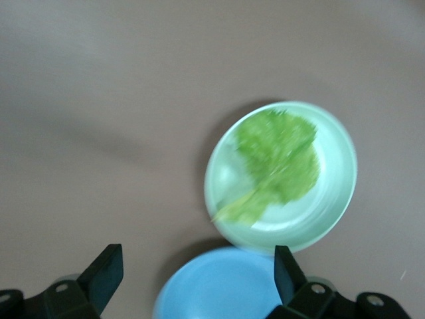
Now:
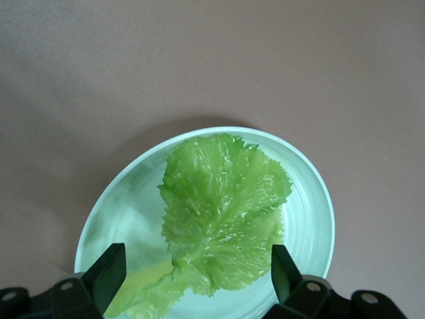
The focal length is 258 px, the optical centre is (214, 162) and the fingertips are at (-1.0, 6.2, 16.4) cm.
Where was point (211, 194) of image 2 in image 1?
[265, 147]
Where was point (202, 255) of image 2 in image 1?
[270, 183]
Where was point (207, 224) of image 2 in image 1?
[268, 165]
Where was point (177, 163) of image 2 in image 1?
[242, 135]
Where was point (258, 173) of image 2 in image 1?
[289, 127]
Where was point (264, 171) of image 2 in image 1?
[292, 125]
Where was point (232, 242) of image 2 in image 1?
[286, 171]
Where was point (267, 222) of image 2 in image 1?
[305, 155]
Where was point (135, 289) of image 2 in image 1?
[238, 207]
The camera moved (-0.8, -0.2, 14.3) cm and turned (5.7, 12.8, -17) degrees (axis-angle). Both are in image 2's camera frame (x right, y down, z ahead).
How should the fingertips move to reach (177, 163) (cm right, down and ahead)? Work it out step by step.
Same point in image 1: (242, 135)
Lens distortion: small
With the camera's turn undone = (242, 135) rotated by (-5.7, -12.8, 17) degrees = (188, 161)
Disparity in x = 188 − 177 = 11 px
Pixels from centre = 188 − 214 = -26 px
Depth = (focal length × move right − pixels from centre × move ahead) / disparity = (258 × (-0.8) − (-26) × 14.3) / 11 = (-206.4 − (-371.8)) / 11 = 165.4 / 11 = 15.0 cm
Right of the camera = (x − centre x) × depth / focal length = (177 − 214) × 15.0 / 258 = -2.2 cm
Down from the camera = (y − centre y) × depth / focal length = (163 − 162) × 15.0 / 258 = 0.1 cm
Offset = (right, down, depth) − fingertips = (-2.2, 0.1, 15.0) − (-1.0, 6.2, 16.4) = (-1.2, -6.1, -1.4) cm
Between the fingers? no
